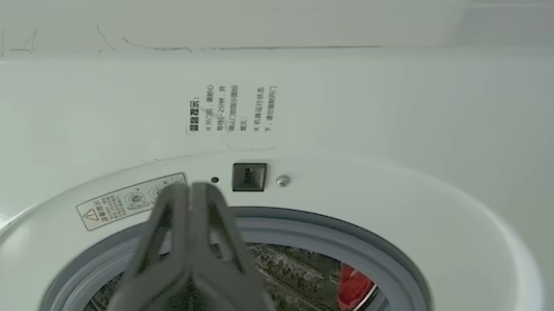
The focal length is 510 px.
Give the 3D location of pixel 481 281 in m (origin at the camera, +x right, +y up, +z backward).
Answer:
(0.160, -0.101, -0.433)

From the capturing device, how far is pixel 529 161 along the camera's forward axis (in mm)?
330

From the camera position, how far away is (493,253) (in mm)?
410

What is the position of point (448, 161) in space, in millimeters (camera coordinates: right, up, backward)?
(99, -4, -321)

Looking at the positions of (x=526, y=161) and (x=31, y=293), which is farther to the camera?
(x=31, y=293)

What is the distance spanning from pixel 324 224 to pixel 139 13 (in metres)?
0.193

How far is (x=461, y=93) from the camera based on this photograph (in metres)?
0.292

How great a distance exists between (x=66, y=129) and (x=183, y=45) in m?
0.081

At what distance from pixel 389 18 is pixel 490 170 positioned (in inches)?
4.41

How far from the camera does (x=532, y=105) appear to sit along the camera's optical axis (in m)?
0.305

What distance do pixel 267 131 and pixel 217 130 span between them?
28 mm

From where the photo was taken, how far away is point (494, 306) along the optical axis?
1.494 feet

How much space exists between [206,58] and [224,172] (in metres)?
0.093

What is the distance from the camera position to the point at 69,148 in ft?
0.906

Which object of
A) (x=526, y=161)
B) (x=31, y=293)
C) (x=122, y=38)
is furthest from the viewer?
(x=31, y=293)

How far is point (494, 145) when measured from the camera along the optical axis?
0.318m

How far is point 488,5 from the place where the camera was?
0.325m

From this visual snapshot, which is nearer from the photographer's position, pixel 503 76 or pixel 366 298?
pixel 503 76

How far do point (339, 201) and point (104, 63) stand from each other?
0.187 m

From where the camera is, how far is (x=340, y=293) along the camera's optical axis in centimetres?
62.3

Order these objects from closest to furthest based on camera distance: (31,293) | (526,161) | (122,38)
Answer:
(122,38)
(526,161)
(31,293)

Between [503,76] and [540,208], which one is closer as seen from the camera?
[503,76]

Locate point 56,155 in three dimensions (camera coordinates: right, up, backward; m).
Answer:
(-0.127, 0.001, -0.278)
